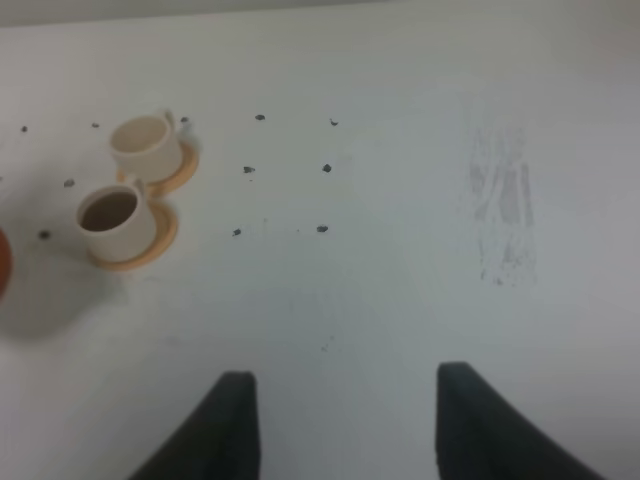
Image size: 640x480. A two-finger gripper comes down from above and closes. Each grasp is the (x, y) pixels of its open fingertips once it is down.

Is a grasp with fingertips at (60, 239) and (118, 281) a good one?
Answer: No

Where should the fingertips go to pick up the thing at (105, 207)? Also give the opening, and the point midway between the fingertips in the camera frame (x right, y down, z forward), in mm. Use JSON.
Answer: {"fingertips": [[67, 245], [176, 211]], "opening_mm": 89, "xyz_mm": [-158, -13, 491]}

